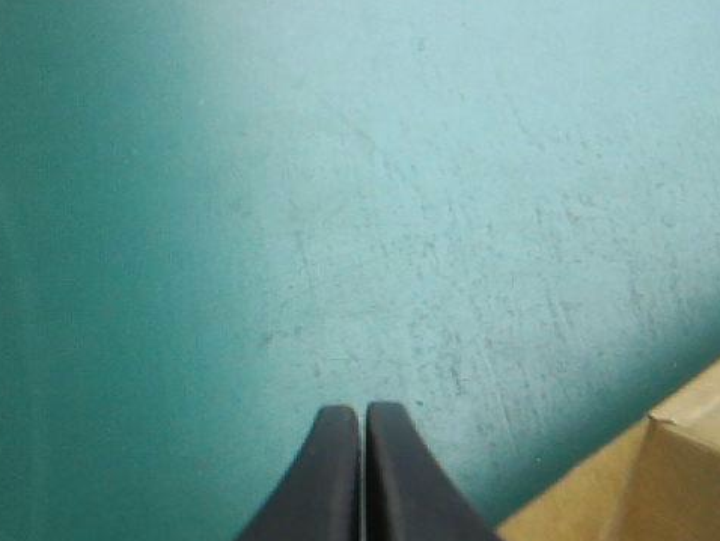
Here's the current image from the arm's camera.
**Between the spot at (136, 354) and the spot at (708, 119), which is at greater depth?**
the spot at (708, 119)

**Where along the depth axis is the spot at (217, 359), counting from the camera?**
409 mm

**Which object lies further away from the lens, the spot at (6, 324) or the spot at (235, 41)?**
the spot at (235, 41)

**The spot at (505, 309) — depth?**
436 mm

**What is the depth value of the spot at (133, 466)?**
386 mm

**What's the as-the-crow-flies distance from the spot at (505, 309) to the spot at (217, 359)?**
167 mm

